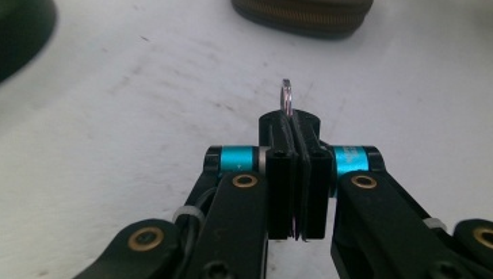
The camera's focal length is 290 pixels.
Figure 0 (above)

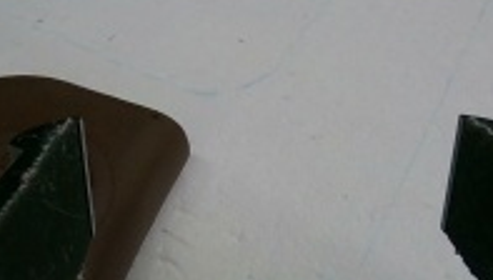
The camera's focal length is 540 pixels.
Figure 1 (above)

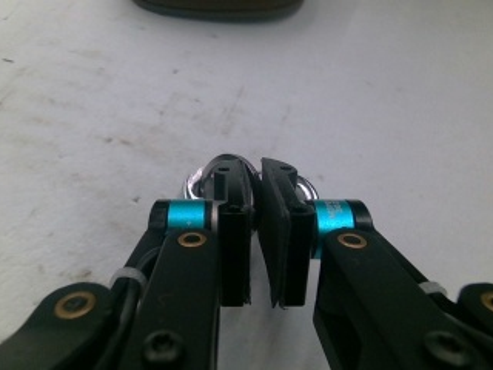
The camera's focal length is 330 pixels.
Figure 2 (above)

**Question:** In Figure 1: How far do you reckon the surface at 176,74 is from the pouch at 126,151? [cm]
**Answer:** Straight line: 7.2 cm.

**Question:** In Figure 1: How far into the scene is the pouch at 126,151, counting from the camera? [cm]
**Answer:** It's 18.0 cm away.

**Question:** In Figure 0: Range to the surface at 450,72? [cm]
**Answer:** Maybe 21.6 cm.

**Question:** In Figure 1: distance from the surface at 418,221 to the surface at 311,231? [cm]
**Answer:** They're about 4.0 cm apart.

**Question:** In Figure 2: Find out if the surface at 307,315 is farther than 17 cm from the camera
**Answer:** no

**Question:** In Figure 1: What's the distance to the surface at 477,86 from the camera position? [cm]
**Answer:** About 25.1 cm from the camera.

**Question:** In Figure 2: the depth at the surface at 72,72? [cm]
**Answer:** The surface at 72,72 sits about 15.6 cm away.

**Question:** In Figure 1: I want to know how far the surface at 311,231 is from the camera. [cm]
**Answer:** It's 19.1 cm away.

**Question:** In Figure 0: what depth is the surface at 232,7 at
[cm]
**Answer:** Maybe 23.6 cm.

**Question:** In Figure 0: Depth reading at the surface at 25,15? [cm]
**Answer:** The camera is 16.3 cm from the surface at 25,15.

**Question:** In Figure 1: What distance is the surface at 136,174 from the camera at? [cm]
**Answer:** It's 17.5 cm away.

